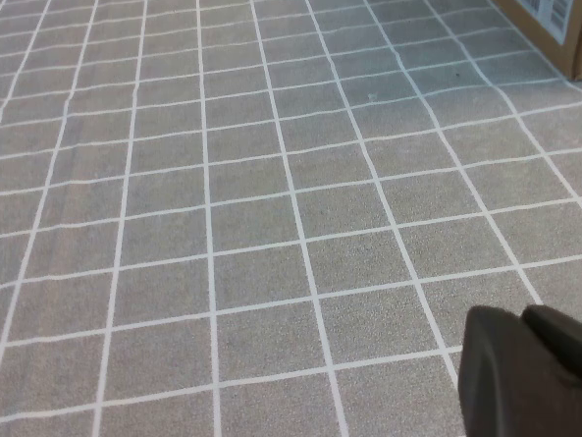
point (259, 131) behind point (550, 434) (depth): 317mm.
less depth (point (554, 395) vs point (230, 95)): Point (554, 395).
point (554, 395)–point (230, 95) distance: 367mm.
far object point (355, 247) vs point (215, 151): Point (215, 151).
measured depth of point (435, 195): 325mm.
